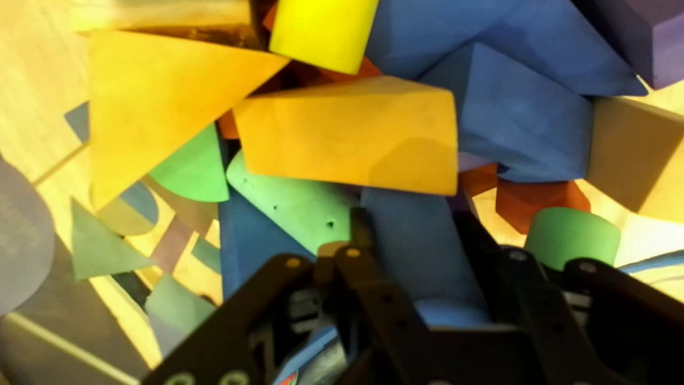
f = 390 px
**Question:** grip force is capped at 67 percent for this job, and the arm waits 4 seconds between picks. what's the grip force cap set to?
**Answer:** 67 percent

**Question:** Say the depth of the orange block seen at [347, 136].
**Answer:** 14.8 cm

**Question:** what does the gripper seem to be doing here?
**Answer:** it seems to be reaching into the pile to pick up a block.

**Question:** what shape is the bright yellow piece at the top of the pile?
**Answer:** it looks like a cylinder.

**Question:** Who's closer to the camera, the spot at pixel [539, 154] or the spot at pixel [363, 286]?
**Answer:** The spot at pixel [363, 286]

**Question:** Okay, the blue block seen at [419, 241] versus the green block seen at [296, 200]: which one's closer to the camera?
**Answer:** The blue block

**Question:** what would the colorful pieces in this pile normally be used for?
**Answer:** they're normally used for stacking and building things in play.

